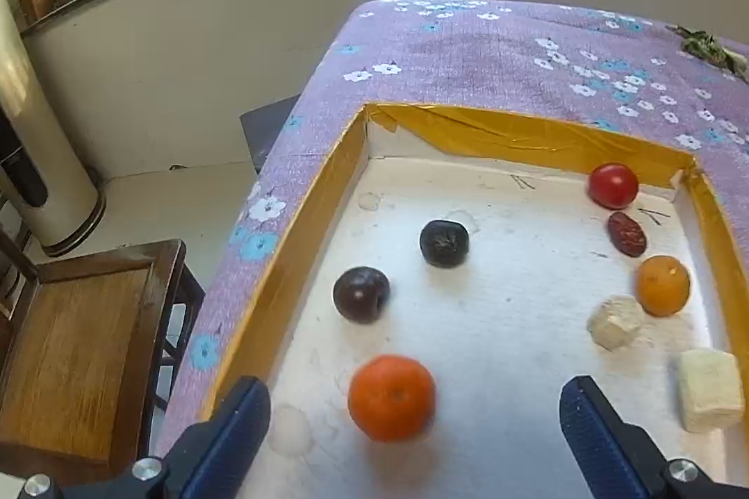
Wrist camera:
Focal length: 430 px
Which way in the image would the dark round fruit near 359,292 need to slide to cover the smaller orange fruit near 661,276, left or right?
Answer: right
If I put my fingers on the right side of the smaller orange fruit near 661,276, from the camera's view, are they between the smaller orange fruit near 661,276 and the dark round fruit near 359,292?
Answer: no
Should a planner that only sees the right half of the picture be able to grasp the red fruit near 614,185?
Answer: yes
Which side should I shove the red fruit near 614,185 from, left or right, so it slides out of the frame across the more distant side edge?
Answer: right
